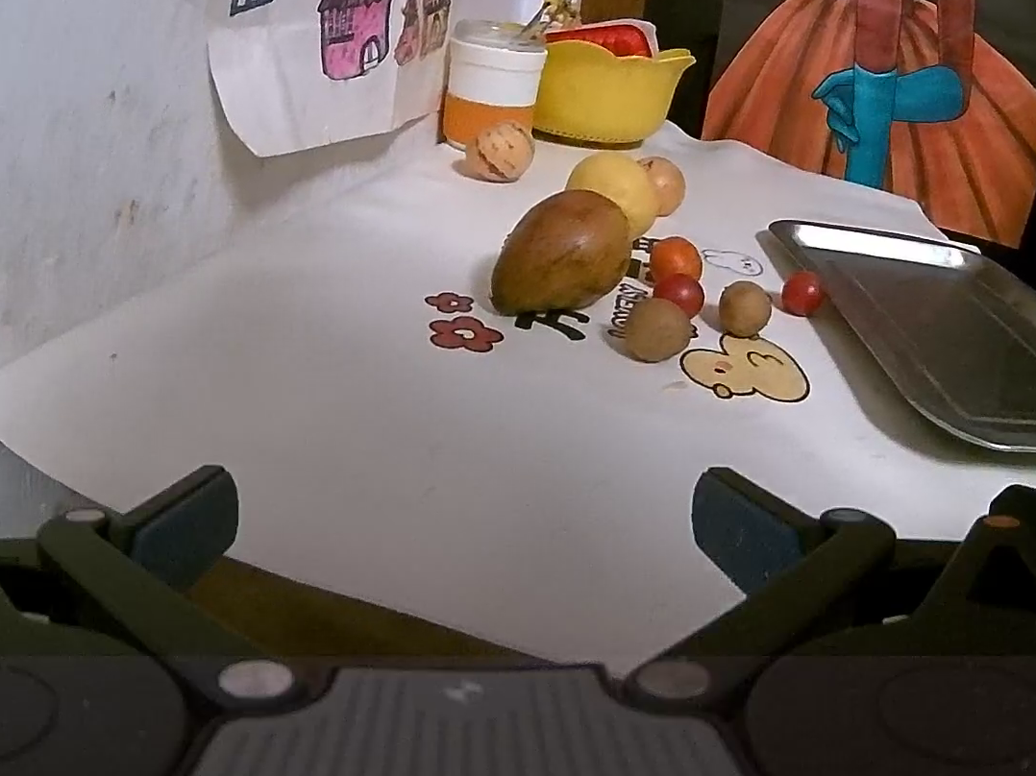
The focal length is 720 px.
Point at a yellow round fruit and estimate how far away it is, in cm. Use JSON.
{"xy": [610, 173], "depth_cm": 40.5}
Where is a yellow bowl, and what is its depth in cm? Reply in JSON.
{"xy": [594, 95], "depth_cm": 63.1}
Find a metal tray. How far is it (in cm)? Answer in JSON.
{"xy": [974, 347], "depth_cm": 33.9}
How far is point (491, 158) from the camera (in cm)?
50.7
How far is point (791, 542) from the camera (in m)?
0.097
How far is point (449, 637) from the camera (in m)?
0.157
